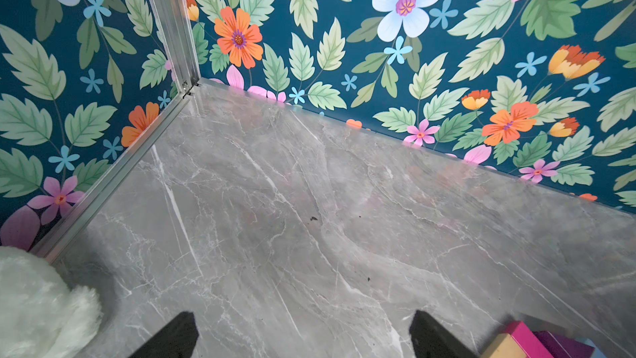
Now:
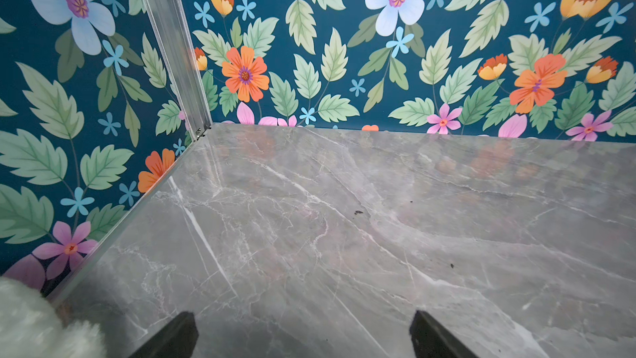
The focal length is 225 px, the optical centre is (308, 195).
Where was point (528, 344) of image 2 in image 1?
[394, 343]
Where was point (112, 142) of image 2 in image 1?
[95, 99]
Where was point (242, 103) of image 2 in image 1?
[232, 66]
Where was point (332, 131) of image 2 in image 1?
[317, 120]
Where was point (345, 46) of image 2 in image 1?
[344, 39]
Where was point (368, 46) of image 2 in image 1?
[366, 46]
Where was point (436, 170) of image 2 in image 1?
[392, 189]
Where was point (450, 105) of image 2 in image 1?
[430, 122]
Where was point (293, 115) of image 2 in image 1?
[282, 91]
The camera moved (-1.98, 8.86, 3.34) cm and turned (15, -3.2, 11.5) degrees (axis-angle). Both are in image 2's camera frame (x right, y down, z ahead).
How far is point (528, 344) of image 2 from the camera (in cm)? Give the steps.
Same point in image 1: (394, 343)
Lens distortion: small, but non-square pixels can throw off triangulation
Depth ≈ 16.8 cm
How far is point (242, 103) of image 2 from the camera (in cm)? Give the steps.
Same point in image 1: (232, 66)
Lens distortion: small, but non-square pixels can throw off triangulation
Depth ≈ 44.9 cm
